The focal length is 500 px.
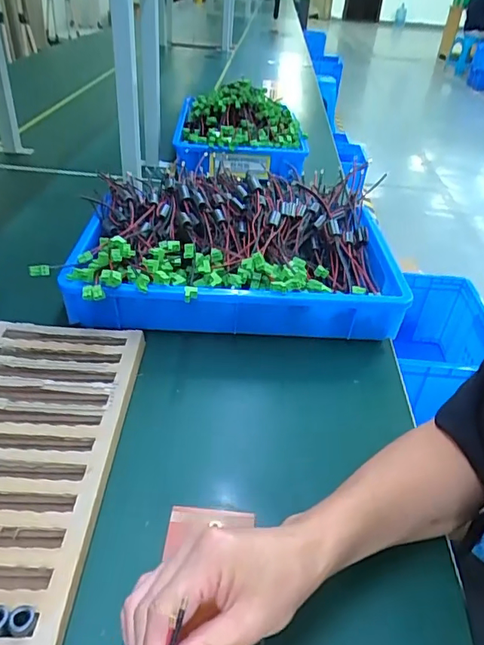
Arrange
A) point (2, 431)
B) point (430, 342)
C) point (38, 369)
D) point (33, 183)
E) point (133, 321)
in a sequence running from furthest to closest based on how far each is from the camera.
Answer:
point (430, 342) > point (33, 183) > point (133, 321) > point (38, 369) > point (2, 431)

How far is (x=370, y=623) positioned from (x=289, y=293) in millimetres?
340

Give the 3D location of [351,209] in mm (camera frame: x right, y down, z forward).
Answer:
(173, -179, 784)

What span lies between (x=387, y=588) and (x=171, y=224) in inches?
19.69

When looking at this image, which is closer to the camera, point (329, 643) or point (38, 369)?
point (329, 643)

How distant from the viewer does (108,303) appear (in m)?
0.590

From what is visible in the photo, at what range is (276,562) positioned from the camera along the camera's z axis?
310 millimetres

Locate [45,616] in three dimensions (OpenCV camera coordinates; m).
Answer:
(-0.137, 0.205, 0.346)

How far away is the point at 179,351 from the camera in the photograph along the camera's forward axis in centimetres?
61.7

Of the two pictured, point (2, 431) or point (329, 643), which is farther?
point (2, 431)

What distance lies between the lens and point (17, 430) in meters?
0.473

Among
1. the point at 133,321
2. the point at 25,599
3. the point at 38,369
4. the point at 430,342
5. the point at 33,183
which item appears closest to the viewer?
the point at 25,599

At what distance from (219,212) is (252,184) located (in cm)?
7.1

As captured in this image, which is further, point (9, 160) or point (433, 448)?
point (9, 160)

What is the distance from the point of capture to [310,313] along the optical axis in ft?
2.000

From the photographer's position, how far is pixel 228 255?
2.051ft

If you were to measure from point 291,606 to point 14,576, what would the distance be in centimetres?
21.5

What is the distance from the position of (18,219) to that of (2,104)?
0.773 feet

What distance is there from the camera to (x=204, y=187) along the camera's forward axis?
0.744 m

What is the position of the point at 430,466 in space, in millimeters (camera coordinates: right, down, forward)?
(158, 121, 418)

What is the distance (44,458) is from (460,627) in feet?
1.209

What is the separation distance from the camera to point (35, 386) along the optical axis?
0.519 meters

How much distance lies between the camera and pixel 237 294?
1.928 ft
